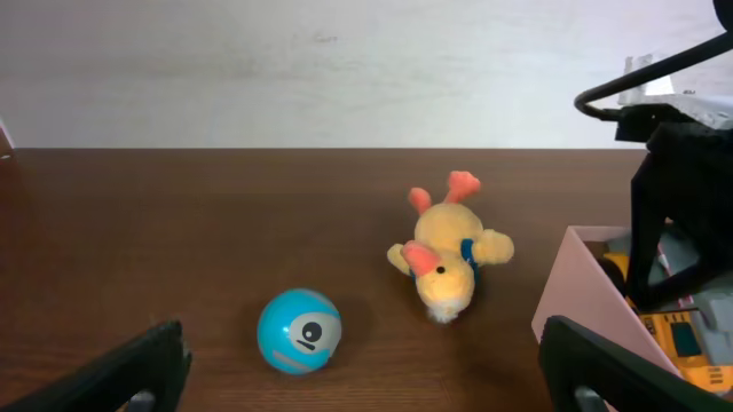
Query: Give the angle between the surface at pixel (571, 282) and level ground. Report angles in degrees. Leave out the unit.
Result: 89
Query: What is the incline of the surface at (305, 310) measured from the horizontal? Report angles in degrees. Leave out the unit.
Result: 14
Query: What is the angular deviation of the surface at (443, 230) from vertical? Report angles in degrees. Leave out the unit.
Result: 64
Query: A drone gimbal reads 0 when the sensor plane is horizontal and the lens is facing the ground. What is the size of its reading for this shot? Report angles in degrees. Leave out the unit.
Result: 58
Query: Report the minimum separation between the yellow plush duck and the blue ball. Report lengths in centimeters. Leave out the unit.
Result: 7.4
